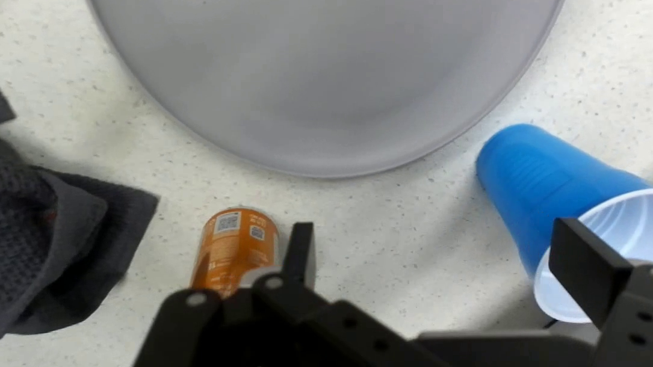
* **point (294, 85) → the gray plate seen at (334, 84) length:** 25 mm
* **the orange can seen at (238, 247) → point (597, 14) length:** 276 mm
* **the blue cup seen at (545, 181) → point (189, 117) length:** 216 mm
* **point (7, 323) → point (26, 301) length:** 15 mm
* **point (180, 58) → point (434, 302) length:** 293 mm
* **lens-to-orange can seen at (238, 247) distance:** 282 mm
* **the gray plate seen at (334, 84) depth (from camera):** 279 mm
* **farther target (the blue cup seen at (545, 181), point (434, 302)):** point (434, 302)
